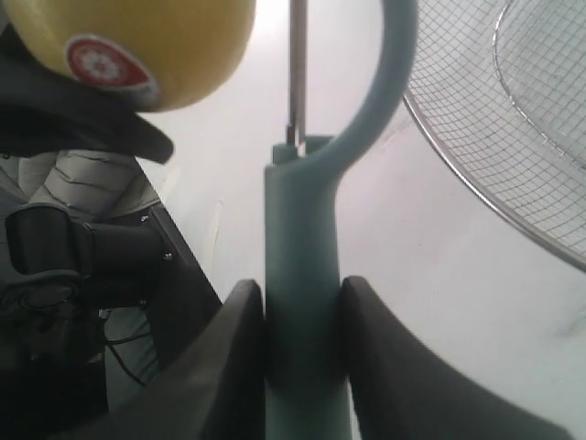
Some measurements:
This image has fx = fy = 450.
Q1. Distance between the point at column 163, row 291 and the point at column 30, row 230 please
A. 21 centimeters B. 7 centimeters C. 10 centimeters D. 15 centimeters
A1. D

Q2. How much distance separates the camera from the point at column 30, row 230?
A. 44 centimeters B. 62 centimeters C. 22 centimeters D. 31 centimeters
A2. A

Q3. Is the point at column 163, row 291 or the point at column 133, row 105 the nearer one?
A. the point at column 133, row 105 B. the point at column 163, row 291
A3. A

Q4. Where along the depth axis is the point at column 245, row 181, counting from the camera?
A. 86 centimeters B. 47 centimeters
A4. B

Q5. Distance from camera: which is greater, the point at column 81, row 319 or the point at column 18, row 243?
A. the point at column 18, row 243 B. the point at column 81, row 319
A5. B

